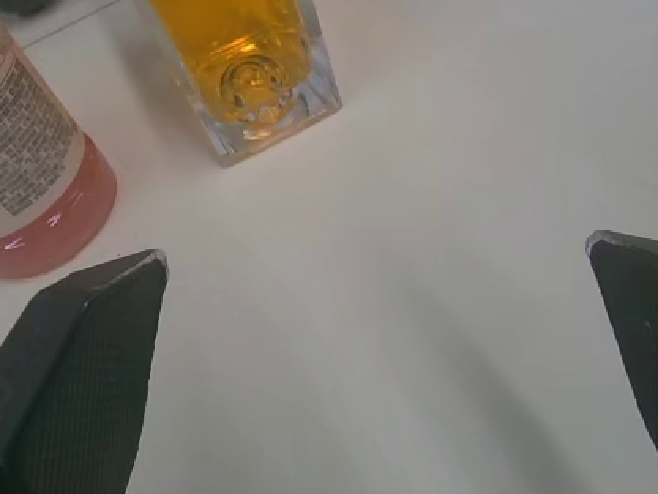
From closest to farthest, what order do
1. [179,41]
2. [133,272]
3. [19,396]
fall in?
[19,396] < [133,272] < [179,41]

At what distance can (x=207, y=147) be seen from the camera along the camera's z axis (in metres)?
0.24

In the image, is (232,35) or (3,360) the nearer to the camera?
(3,360)

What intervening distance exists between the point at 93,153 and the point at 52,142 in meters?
0.02

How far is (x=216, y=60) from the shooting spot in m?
0.20

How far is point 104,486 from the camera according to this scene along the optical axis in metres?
0.07

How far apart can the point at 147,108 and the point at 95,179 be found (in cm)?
6.0

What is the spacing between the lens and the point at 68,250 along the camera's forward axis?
0.717 ft

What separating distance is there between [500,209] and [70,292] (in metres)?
0.14

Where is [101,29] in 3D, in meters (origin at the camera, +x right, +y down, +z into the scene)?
(-0.116, -0.111, 0.309)

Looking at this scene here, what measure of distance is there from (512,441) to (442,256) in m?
0.06

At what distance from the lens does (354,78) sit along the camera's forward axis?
0.24m

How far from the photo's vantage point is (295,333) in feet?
0.59

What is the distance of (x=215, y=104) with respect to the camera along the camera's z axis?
0.21m

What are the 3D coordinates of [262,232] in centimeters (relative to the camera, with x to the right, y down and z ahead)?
(-2.2, -0.5, 20.7)

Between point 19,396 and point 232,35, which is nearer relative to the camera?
point 19,396

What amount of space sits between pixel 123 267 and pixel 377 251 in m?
0.11

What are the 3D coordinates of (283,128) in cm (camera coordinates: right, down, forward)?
(-1.7, -4.3, 22.8)

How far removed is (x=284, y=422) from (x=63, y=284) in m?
0.10

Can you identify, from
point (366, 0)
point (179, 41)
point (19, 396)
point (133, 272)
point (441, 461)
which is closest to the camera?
point (19, 396)

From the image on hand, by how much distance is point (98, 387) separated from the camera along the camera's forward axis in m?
0.07

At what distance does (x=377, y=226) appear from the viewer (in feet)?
0.65

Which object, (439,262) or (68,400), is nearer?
(68,400)
